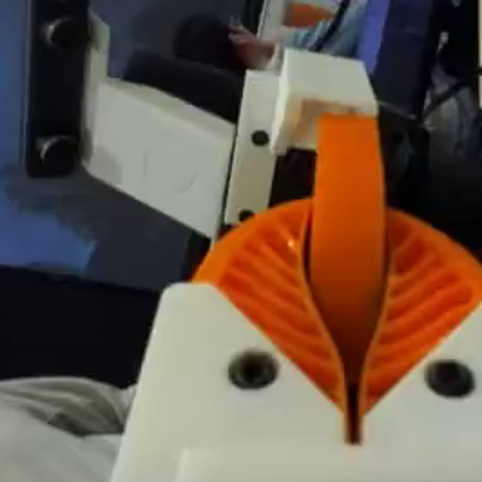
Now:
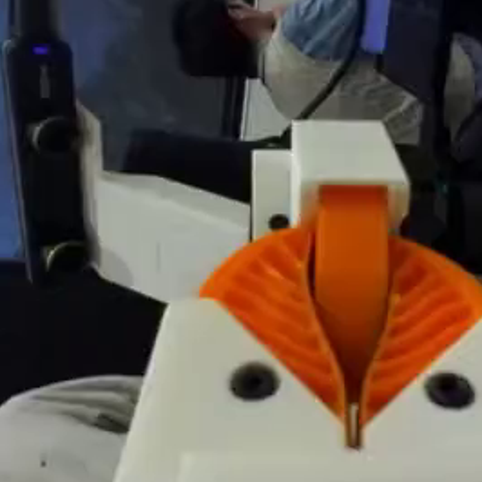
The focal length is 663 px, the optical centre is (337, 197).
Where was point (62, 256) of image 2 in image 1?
[56, 148]
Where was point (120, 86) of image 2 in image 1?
hidden
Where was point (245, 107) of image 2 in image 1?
hidden
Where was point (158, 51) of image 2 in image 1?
hidden
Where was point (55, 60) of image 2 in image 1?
out of view
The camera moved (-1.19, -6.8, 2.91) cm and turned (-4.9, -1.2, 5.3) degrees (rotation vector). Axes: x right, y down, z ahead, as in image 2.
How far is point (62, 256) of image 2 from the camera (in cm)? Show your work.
Same point in image 1: (56, 148)
Lens distortion: small
Without the rotation = (56, 148) rotated by (4.9, 1.2, -5.3) degrees = (64, 117)
Shift in y = 117 - 256 = -139 px
Pixels from centre = 117 - 197 = -80 px
Depth = (focal length * move down - pixels from centre * move ahead) / shift = (663 * (-6.8) - (-80) * 2.91) / (-139) = (-4508.4 - (-232.8)) / (-139) = -4275.6 / (-139) = 30.8 cm
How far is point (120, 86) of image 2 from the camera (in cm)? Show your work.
Same point in image 1: hidden, so can't triangulate
Depth ~ 216.8 cm
